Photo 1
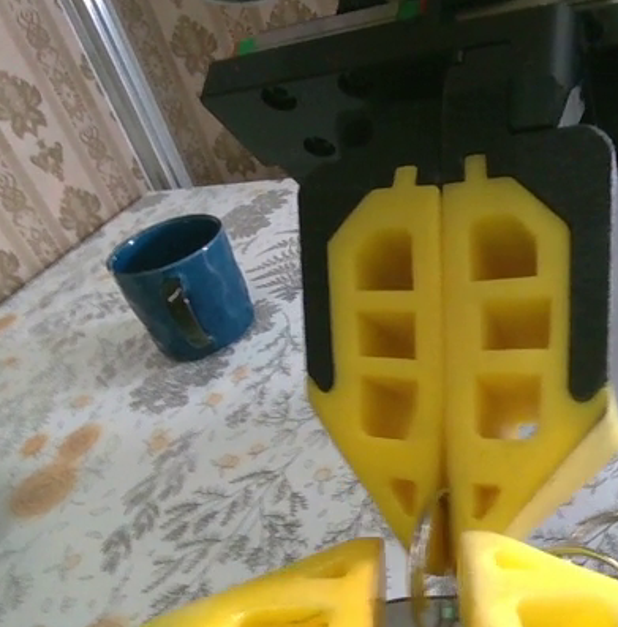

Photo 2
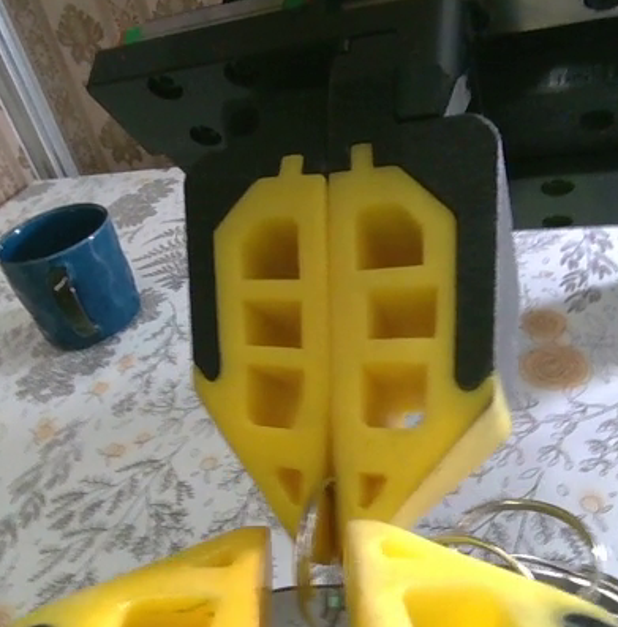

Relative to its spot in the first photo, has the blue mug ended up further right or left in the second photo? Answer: left
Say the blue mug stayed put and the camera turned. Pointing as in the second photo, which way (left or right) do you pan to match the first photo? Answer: left
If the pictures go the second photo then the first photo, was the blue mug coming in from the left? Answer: yes
